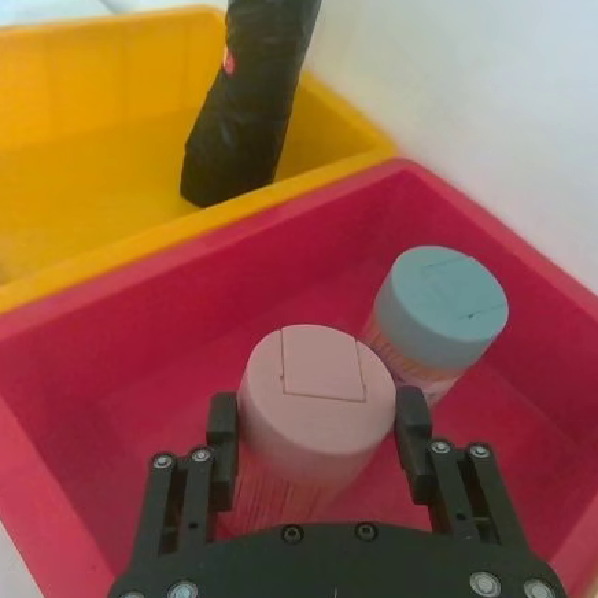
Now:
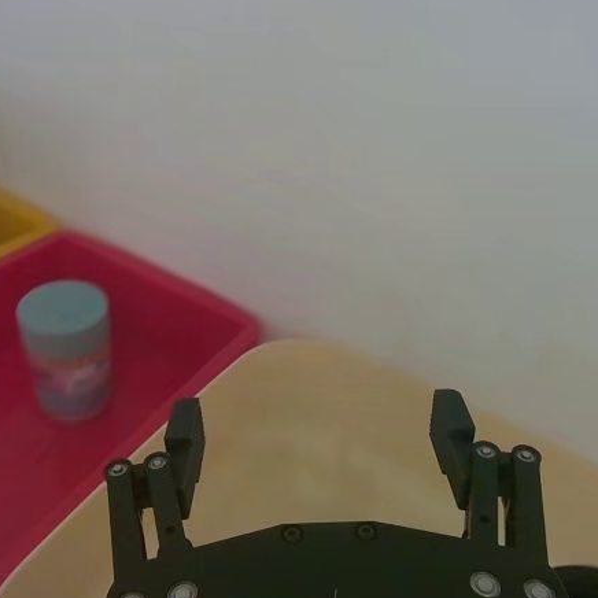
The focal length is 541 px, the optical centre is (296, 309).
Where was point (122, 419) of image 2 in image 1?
hidden
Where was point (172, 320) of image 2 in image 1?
[535, 327]
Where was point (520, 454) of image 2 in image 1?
on the gripper
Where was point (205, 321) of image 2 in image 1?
[597, 349]
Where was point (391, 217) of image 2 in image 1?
out of view
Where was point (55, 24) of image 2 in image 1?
out of view
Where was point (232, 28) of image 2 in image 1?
out of view
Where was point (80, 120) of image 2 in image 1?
[509, 7]
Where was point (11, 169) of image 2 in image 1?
[347, 56]
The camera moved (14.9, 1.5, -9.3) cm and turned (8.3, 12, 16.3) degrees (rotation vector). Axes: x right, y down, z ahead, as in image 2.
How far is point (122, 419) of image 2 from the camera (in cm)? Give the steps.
Match in image 1: hidden, so can't triangulate
Estimated depth ≈ 34.7 cm
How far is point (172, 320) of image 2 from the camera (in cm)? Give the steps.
Match in image 1: (535, 327)
Lens distortion: small
Corrected for the turn = (535, 327) rotated by (-8.3, -12, -16.3) degrees = (418, 353)
Disparity in x = 418 − 172 = 246 px
Pixels from centre = 418 − 296 = 122 px
Depth = (focal length × move right − pixels from centre × move ahead) ÷ disparity = (541 × 14.9 − 122 × (-9.3)) ÷ 246 = (8060.9 − (-1134.6)) ÷ 246 = 9195.5 ÷ 246 = 37.4 cm
